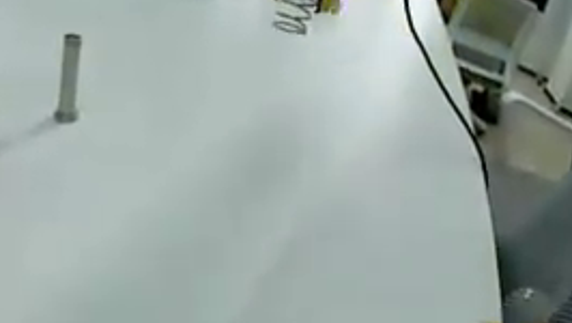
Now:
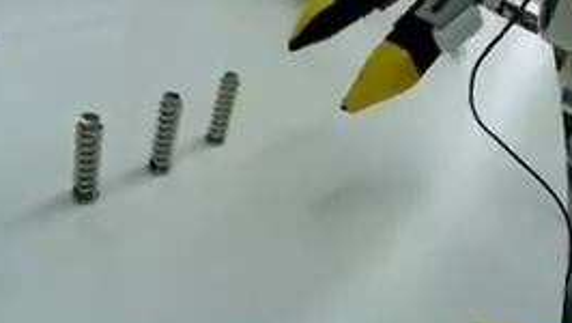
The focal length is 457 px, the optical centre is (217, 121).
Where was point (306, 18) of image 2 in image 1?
moved
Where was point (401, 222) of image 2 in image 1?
[280, 187]
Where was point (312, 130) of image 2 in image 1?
[167, 96]
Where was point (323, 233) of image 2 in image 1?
[182, 211]
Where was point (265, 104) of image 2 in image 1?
[112, 74]
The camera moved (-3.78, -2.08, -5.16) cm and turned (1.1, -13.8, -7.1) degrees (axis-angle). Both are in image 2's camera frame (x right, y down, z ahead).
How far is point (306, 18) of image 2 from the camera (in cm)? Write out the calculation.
Same point in image 1: it moved, so can't triangulate
Depth by eye ~ 29.2 cm
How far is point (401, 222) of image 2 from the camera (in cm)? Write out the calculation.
Same point in image 1: (280, 187)
Lens distortion: too large to triangulate
Depth by eye ~ 32.0 cm
